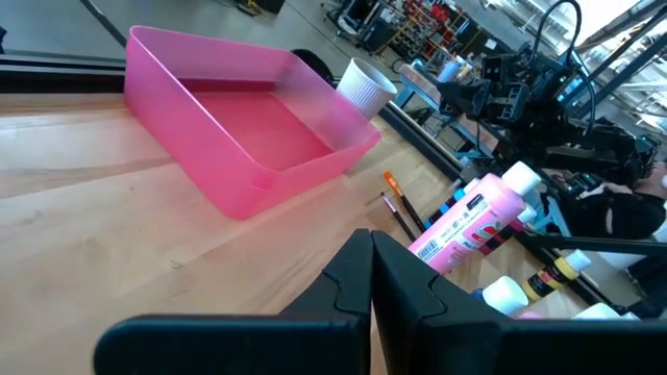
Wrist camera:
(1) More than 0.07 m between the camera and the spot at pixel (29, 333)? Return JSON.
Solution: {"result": true}
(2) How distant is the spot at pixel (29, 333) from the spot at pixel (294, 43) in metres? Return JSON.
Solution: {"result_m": 4.27}
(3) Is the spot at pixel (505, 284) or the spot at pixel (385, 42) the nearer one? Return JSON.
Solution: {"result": "spot at pixel (505, 284)"}
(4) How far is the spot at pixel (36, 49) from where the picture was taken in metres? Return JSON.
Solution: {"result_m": 1.55}
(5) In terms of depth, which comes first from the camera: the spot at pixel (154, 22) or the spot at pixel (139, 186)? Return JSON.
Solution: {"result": "spot at pixel (139, 186)"}
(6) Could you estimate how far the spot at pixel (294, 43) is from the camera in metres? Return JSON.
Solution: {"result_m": 4.01}
